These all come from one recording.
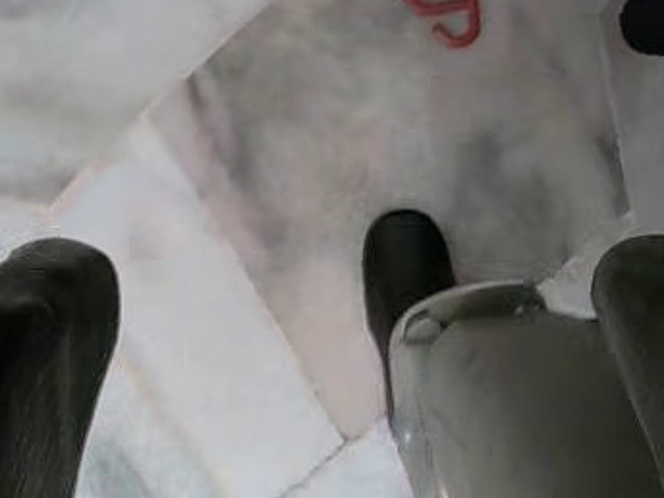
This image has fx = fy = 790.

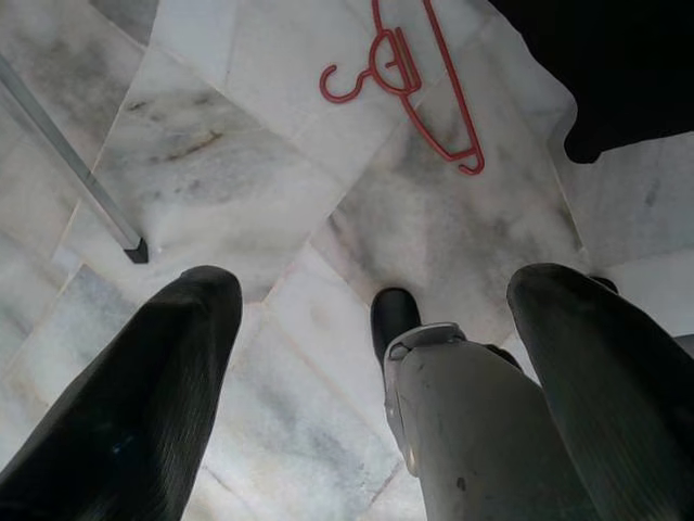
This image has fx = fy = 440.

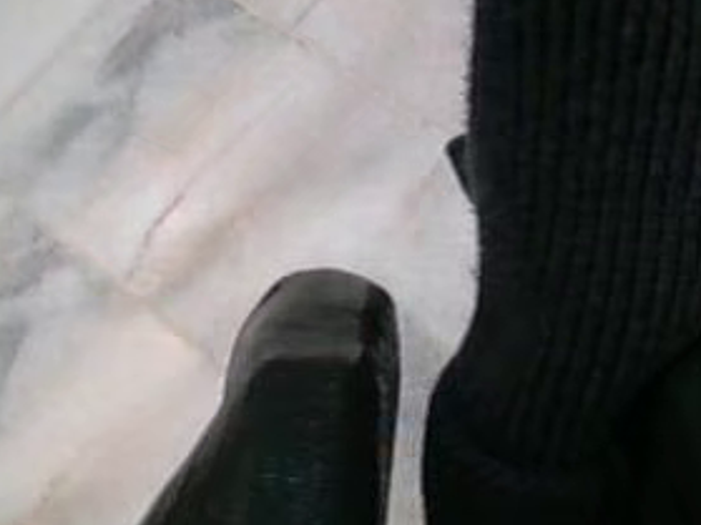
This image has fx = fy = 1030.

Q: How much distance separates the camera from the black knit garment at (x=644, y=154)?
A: About 6.5 cm.
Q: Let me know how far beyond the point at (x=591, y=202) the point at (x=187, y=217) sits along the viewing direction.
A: 81.8 cm farther.
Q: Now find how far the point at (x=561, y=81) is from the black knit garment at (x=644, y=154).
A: That's roughly 0.7 cm.
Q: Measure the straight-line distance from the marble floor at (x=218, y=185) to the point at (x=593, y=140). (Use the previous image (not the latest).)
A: Looks like 47.2 cm.
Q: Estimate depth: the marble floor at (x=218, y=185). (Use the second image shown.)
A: 60.8 cm from the camera.
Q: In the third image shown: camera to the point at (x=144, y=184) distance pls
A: The point at (x=144, y=184) sits about 90.7 cm away.
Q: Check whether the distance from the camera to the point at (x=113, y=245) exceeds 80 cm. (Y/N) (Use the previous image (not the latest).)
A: N.
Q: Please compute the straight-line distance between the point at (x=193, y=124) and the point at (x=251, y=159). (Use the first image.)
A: Estimated: 5.3 cm.
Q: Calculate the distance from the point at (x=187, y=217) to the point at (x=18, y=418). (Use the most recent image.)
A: ~23.3 cm
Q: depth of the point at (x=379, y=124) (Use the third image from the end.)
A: Close to 60.0 cm.
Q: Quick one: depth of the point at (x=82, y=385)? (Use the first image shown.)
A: Depth: 8.6 cm.
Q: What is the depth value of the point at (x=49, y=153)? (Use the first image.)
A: Around 61.1 cm.
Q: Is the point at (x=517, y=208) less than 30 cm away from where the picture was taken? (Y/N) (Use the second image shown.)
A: N.
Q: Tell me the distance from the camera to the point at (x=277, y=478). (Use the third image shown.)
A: I'd estimate 6.3 cm.
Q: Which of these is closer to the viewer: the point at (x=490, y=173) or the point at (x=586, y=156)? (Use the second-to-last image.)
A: That would be the point at (x=586, y=156).
